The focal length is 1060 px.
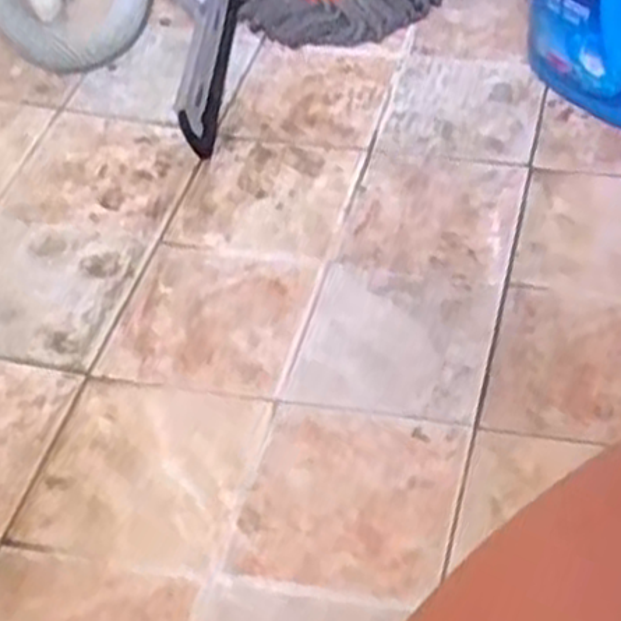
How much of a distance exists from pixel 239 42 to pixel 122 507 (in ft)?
1.774

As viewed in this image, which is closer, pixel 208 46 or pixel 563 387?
pixel 563 387

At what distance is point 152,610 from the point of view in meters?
0.687

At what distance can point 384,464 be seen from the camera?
0.744 metres

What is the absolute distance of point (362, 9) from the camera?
107.7 cm

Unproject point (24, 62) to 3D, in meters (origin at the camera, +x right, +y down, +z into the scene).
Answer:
(-0.264, -0.232, 1.071)

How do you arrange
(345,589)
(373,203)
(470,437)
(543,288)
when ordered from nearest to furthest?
1. (345,589)
2. (470,437)
3. (543,288)
4. (373,203)

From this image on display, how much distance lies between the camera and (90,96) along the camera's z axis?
1.051 metres

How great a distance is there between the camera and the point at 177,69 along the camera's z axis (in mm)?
1058

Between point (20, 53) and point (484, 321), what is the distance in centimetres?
52.3

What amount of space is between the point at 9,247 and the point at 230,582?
1.234ft

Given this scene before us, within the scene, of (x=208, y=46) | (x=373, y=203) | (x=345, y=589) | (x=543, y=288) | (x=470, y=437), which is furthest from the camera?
(x=208, y=46)

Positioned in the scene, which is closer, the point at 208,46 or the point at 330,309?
the point at 330,309

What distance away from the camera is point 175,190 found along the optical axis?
965mm

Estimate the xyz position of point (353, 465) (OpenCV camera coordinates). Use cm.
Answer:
(3.1, 10.9, 74.4)

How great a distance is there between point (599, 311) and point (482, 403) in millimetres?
129

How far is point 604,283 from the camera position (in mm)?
832

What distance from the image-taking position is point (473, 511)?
69.8cm

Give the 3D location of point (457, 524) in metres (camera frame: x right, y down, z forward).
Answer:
(0.098, 0.144, 0.698)

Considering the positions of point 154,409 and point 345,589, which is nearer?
point 345,589

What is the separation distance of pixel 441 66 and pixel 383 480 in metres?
0.470

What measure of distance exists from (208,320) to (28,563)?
232 mm

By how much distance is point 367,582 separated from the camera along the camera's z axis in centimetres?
67.4
